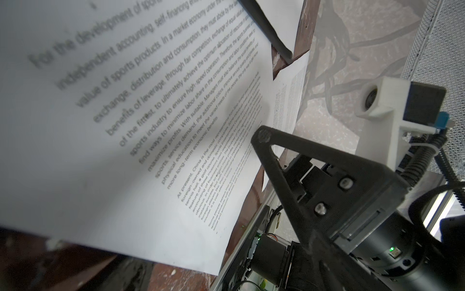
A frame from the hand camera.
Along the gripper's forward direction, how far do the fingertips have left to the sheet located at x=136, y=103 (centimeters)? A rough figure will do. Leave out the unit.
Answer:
1
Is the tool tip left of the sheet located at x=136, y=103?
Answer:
No.
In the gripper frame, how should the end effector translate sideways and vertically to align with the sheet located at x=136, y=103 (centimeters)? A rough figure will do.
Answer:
left by 4; up by 7
